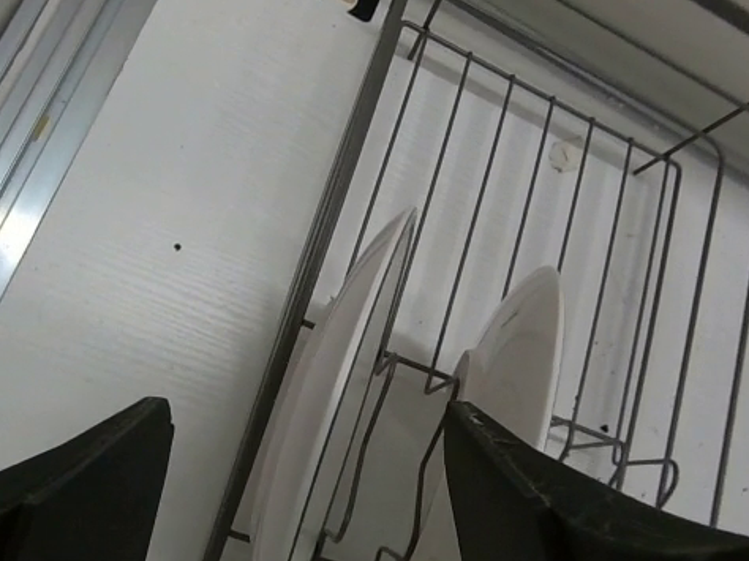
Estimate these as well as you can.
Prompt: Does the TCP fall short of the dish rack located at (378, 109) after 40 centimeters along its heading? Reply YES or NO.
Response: NO

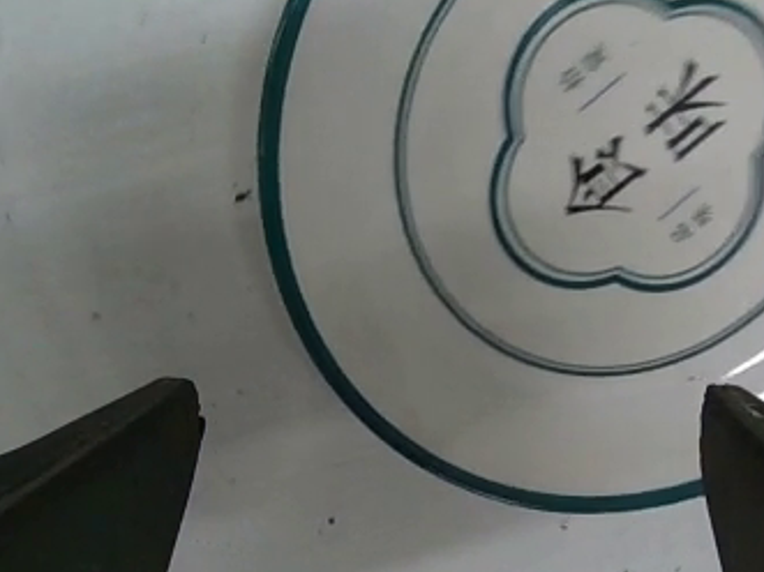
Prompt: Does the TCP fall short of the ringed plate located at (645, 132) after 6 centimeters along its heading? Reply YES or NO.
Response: YES

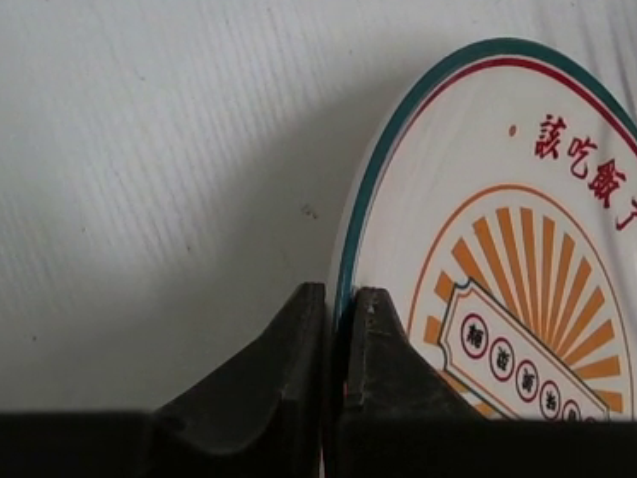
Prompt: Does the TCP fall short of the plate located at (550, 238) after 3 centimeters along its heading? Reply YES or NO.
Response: YES

